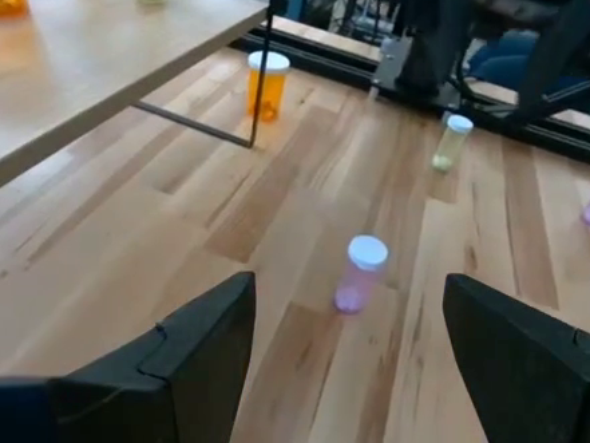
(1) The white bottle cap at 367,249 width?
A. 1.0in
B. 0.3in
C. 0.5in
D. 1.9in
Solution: A. 1.0in
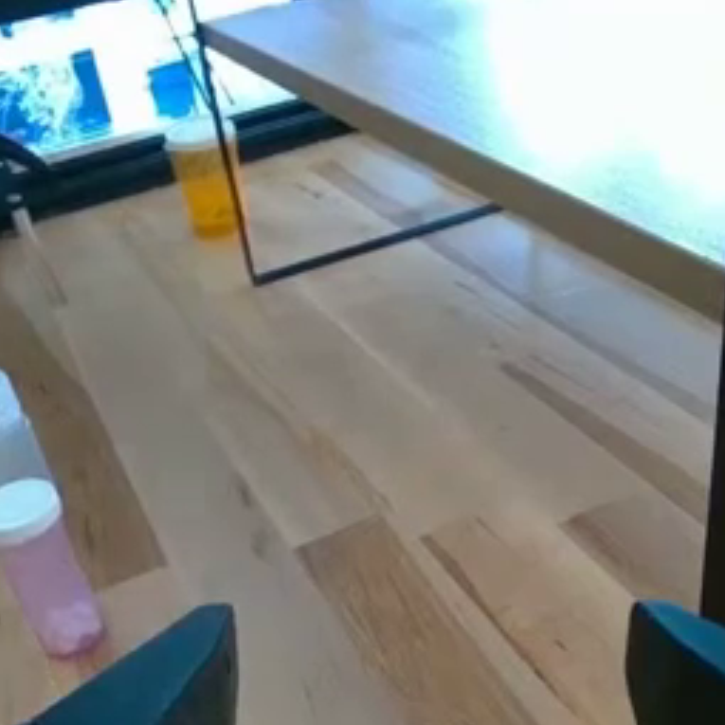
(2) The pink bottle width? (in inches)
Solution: 0.8in
